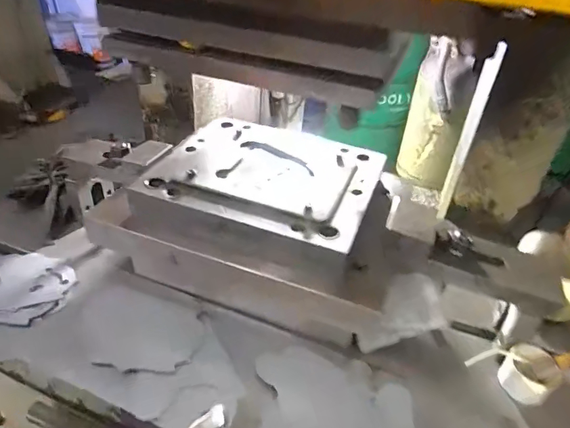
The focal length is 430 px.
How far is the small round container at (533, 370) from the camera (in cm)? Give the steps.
Edge pixels: (502, 362), (559, 386)
True span ≈ 8.7 cm
Apparent span = √((559 − 502)² + (386 − 362)²) = 62 px
Depth = focal length × true span / apparent span = 430 × 8.7 / 62 = 60.3 cm
